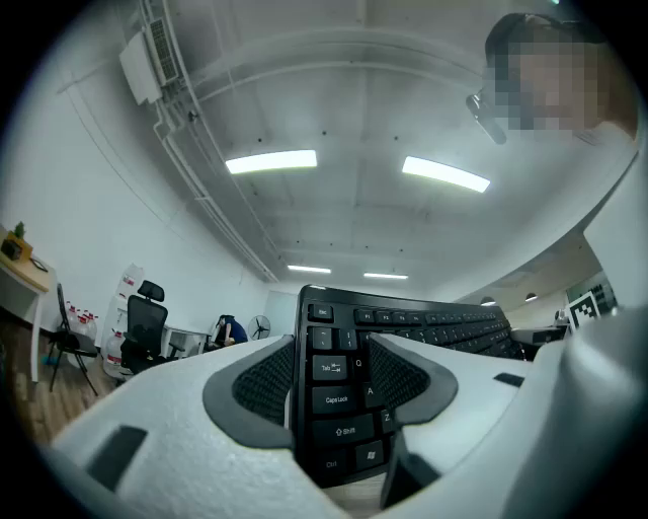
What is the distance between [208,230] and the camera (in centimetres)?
261.1

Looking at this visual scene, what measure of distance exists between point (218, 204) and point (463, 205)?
198.86 inches

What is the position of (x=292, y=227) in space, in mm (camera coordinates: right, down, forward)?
(-1038, -872, 4047)

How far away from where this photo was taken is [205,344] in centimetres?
232.6

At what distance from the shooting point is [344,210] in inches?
128.12

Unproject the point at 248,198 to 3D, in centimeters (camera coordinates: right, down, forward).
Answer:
(-187.7, -141.2, 313.8)

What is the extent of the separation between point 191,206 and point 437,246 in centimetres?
590.3

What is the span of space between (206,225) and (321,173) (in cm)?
249.0

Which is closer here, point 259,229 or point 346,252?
point 259,229

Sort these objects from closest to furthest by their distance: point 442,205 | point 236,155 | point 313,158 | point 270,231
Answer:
point 313,158, point 236,155, point 442,205, point 270,231

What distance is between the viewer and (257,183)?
2.848m

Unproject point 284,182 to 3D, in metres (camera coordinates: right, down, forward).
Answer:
(-0.926, -1.535, 2.808)

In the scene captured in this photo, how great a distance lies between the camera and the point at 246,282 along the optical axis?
4030 millimetres

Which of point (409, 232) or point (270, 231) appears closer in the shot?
point (409, 232)

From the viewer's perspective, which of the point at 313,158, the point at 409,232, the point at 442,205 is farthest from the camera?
the point at 409,232

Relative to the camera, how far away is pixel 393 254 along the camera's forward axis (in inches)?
177.25

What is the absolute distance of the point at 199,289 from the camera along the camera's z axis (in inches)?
97.77

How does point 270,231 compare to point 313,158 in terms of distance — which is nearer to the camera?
point 313,158

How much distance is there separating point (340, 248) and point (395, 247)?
1608mm

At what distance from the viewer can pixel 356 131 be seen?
1802 millimetres

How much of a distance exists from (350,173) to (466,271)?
13.718 feet

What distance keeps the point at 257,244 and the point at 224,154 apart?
251.1 cm

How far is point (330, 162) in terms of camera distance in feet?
7.674
